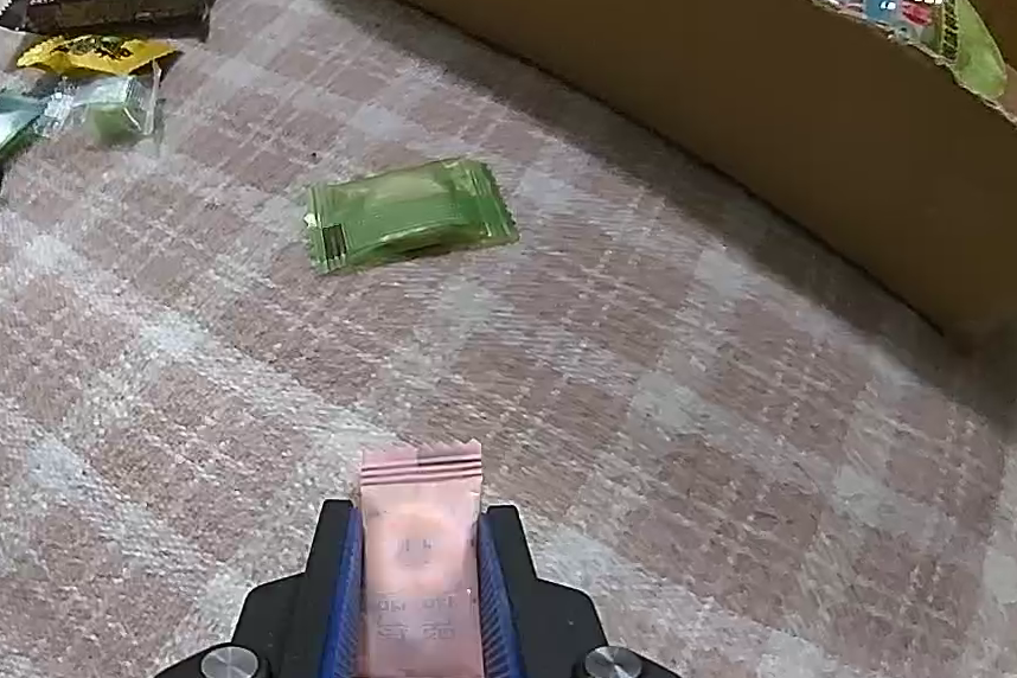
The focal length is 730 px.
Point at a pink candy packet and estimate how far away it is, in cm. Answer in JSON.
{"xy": [419, 588], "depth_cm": 11.5}
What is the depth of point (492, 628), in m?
0.09
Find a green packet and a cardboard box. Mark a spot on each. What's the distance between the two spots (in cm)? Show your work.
Green packet: pixel (407, 215), depth ≈ 16.4 cm
Cardboard box: pixel (703, 66), depth ≈ 15.1 cm
Offset across the image ≈ 7.6 cm
Depth offset = 16.4 - 15.1 = 1.3 cm
Distance = √(offset across the image² + depth offset²) = √(7.6² + 1.3²) = 7.7 cm
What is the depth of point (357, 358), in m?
0.15
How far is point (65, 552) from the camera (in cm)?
12.8
